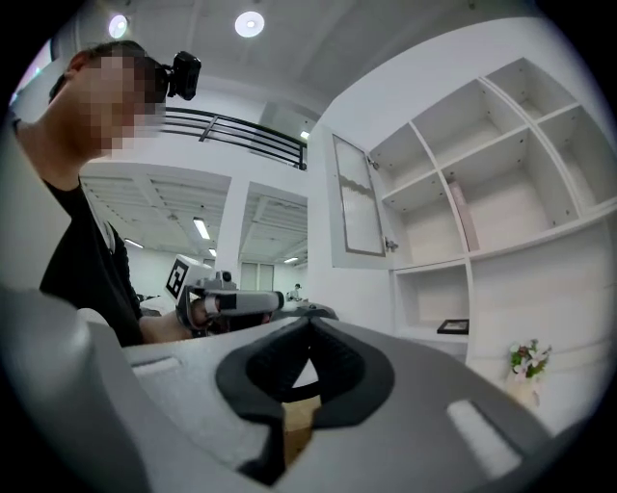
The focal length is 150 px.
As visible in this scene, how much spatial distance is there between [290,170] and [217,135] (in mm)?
1318

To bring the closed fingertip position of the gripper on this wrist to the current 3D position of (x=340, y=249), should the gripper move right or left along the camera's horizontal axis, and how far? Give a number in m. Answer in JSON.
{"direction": "right", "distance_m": 0.100}

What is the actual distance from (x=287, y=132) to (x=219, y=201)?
96.65 inches

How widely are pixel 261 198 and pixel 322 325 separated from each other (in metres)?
2.265

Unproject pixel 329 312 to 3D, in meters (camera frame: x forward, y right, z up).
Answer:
(0.844, 0.121, -0.412)

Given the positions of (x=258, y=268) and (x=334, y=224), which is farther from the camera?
(x=258, y=268)

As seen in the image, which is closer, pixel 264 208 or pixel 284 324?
pixel 284 324

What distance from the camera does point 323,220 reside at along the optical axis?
1.502 meters

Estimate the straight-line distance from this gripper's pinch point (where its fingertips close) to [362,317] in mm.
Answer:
960

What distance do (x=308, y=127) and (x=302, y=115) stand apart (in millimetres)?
369

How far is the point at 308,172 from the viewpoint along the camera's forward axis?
2.010 metres

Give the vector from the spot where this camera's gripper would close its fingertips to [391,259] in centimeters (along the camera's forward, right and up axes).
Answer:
(43.8, 34.1, -0.4)

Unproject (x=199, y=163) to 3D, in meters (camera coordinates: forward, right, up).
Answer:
(1.308, -1.268, 0.947)

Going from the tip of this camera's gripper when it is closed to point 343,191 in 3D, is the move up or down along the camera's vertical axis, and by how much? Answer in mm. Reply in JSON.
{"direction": "up", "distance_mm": 250}

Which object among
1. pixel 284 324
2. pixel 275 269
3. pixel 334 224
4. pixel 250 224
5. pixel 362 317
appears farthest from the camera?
pixel 275 269

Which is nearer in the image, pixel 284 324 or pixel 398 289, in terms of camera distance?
pixel 284 324

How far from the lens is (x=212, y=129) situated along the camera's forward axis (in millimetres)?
1611

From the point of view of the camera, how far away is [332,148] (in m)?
0.544

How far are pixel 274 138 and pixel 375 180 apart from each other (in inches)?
96.96

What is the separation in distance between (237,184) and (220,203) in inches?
48.36

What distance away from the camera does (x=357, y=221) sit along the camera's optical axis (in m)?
0.494

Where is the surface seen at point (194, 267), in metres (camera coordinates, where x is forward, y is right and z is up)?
(0.172, -0.161, -0.031)

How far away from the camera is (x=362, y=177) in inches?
23.40

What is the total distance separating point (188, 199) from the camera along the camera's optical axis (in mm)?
2136

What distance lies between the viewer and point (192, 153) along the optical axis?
1.282 metres

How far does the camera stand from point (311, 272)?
156.2 centimetres

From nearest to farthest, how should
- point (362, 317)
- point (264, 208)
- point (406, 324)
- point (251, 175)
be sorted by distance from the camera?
point (406, 324) → point (362, 317) → point (251, 175) → point (264, 208)
